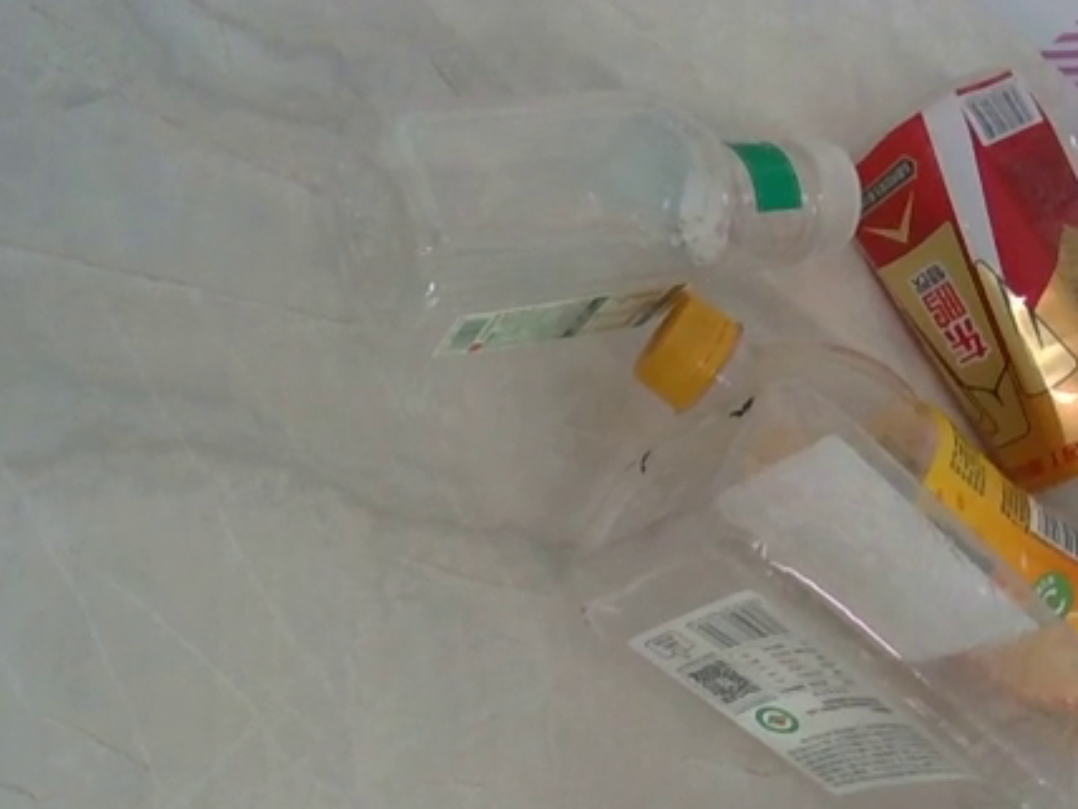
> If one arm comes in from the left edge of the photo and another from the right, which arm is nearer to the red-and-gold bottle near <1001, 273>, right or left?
right
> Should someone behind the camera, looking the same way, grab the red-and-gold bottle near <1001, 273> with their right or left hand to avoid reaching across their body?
right
